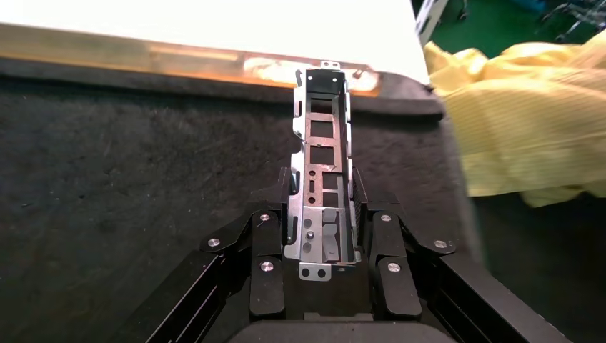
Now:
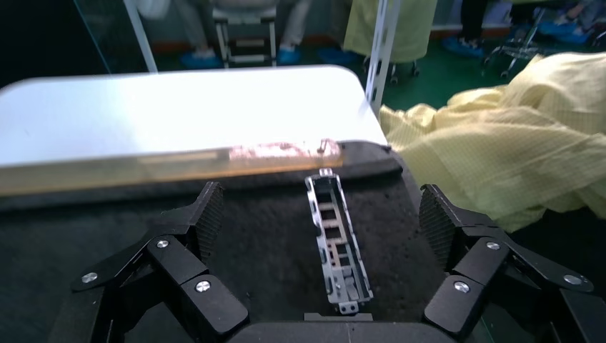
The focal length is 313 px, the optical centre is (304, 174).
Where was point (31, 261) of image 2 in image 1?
[20, 137]
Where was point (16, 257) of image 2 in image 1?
[2, 129]
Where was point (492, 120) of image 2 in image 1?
[558, 80]
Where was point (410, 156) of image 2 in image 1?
[451, 103]
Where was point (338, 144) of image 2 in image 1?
[376, 73]
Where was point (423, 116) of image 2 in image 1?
[472, 62]
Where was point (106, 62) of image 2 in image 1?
out of view
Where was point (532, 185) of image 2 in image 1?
[580, 162]
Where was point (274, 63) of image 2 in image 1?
out of view
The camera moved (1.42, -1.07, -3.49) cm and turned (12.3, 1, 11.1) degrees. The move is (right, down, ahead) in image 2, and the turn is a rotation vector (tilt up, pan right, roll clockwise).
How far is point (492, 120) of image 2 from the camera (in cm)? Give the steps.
Same point in image 1: (558, 80)
Lens distortion: small
Corrected for the turn = (558, 80) rotated by (-12.3, -1, -11.1) degrees = (521, 107)
Disparity in x = 521 - 492 = 29 px
Pixels from centre = 521 - 304 = 217 px
Depth = (focal length × move right - pixels from centre × move ahead) / disparity = (313 × 1.42 - 217 × (-3.49)) / 29 = (444.46 - (-757.33)) / 29 = 1201.79 / 29 = 41.4 cm
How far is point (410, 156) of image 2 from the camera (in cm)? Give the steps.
Same point in image 1: (451, 103)
Lens distortion: small
Corrected for the turn = (451, 103) rotated by (-12.3, -1, -11.1) degrees = (430, 146)
Disparity in x = 430 - 410 = 20 px
Pixels from centre = 430 - 304 = 126 px
Depth = (focal length × move right - pixels from centre × move ahead) / disparity = (313 × 1.42 - 126 × (-3.49)) / 20 = (444.46 - (-439.74)) / 20 = 884.2 / 20 = 44.2 cm
